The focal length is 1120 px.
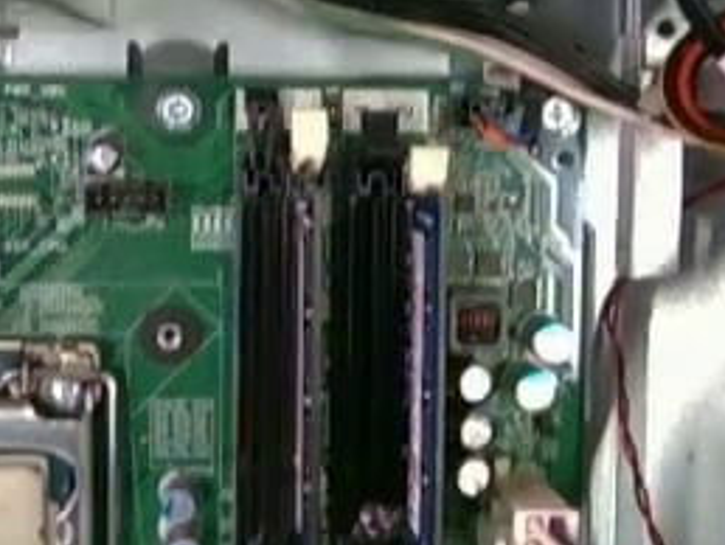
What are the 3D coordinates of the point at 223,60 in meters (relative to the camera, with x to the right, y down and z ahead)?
(-0.027, -0.042, 0.216)

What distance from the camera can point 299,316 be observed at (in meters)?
0.212

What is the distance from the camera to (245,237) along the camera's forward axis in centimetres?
21.1

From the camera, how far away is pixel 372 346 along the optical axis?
0.209 m

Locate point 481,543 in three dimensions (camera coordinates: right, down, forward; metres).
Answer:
(0.022, 0.051, 0.223)

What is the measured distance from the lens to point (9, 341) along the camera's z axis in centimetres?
20.9

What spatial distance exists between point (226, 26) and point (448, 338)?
74mm

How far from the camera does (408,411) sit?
0.207 meters

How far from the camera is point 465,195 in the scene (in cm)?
21.9

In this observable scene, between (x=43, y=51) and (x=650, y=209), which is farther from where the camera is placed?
(x=650, y=209)

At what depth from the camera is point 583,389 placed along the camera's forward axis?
23.8 centimetres

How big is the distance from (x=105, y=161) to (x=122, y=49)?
28 millimetres

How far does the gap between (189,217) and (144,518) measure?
6.0 cm

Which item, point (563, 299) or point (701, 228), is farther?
point (701, 228)

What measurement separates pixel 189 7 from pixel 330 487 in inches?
3.76

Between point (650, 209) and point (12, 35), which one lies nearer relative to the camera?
point (12, 35)

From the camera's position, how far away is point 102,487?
0.709ft
